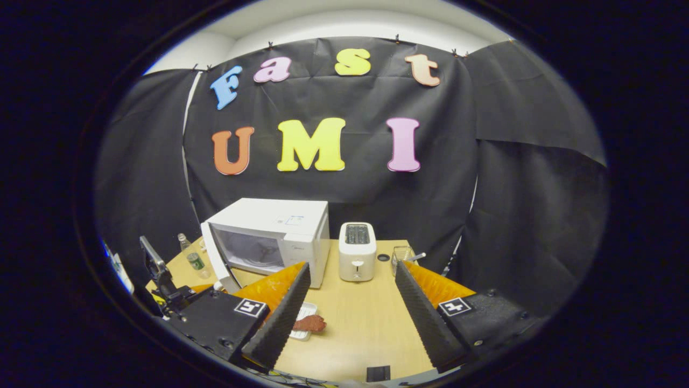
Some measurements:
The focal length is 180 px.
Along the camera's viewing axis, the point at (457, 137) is 74.7 cm out.
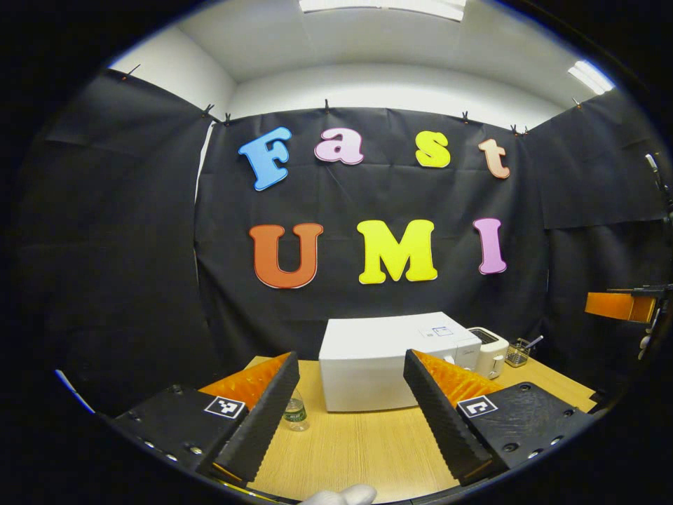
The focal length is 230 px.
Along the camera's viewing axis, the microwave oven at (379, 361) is 43.0 cm out.
